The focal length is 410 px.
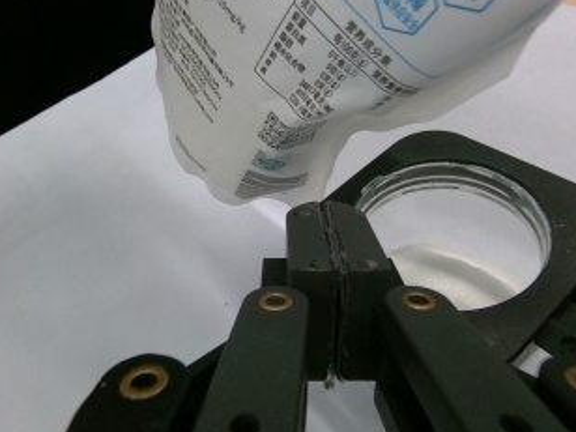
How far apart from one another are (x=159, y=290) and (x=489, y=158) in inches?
7.31

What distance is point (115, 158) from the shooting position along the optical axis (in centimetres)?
33.9

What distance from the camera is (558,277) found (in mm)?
102

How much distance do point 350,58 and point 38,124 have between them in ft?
1.39

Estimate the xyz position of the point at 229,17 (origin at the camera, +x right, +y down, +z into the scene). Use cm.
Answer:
(-1.6, -5.4, 11.0)

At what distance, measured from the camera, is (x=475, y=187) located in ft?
0.45

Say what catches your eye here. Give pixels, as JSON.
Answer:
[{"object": "round clear-rimmed container", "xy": [453, 236]}]

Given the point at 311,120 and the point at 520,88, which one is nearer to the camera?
the point at 311,120

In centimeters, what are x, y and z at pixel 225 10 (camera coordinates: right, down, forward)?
(-1.7, -5.6, 10.9)

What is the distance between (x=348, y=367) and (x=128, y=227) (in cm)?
23.4

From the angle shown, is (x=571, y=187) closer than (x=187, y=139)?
Yes

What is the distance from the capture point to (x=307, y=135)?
0.13 meters

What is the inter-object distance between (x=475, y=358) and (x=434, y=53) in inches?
2.37

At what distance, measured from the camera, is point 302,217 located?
108 millimetres

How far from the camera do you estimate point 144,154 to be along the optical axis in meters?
0.33

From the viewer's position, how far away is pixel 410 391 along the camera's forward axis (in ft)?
0.22

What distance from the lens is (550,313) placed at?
0.319 feet
